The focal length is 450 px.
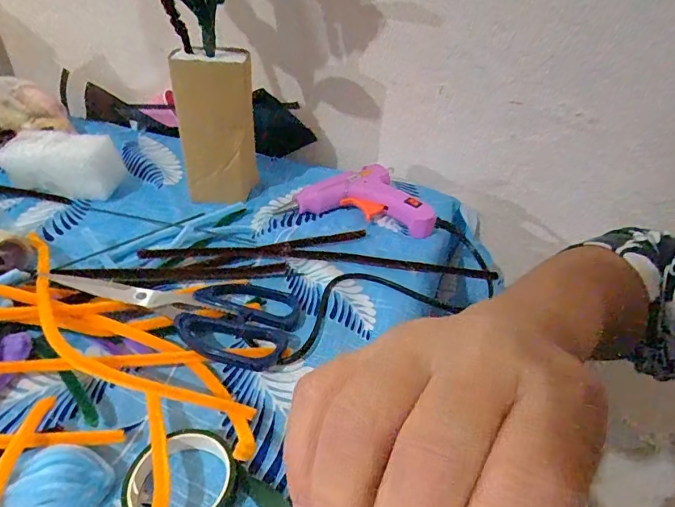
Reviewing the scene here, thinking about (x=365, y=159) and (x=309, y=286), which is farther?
(x=365, y=159)

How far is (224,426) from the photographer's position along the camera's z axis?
256mm

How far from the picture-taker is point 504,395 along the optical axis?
10.6 cm

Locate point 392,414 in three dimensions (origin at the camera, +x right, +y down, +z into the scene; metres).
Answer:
(0.013, 0.039, 0.109)

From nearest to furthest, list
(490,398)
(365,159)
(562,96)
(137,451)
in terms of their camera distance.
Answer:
1. (490,398)
2. (137,451)
3. (562,96)
4. (365,159)

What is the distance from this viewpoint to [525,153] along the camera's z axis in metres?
0.45

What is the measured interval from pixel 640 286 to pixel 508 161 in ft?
0.74

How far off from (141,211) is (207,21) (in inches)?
7.01

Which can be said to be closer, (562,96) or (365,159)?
(562,96)

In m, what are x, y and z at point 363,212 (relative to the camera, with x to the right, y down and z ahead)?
(0.025, -0.039, 0.429)

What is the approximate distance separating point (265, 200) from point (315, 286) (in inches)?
5.58

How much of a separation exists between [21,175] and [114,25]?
229 mm

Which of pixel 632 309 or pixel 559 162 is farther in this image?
pixel 559 162

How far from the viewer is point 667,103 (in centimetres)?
38.6

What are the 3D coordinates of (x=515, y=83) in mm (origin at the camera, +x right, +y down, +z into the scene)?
(163, -155, 413)

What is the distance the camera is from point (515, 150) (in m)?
0.45

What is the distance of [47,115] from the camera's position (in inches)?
20.78

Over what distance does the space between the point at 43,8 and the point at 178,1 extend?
0.37m

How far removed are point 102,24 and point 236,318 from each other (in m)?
0.46

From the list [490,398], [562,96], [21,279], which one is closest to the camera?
[490,398]

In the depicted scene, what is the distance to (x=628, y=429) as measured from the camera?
592 millimetres

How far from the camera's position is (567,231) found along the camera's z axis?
1.549 feet

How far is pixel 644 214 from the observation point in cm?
42.8
